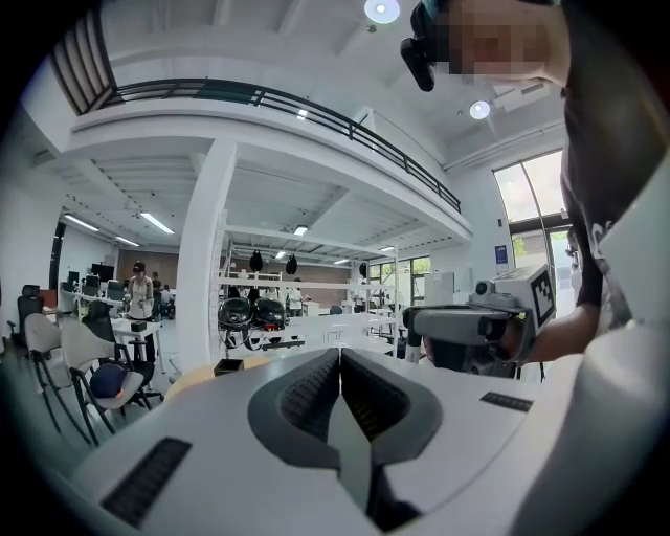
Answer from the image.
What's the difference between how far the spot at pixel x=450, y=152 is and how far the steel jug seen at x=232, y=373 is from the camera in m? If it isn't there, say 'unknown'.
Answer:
unknown
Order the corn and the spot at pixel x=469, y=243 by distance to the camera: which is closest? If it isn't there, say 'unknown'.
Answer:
unknown
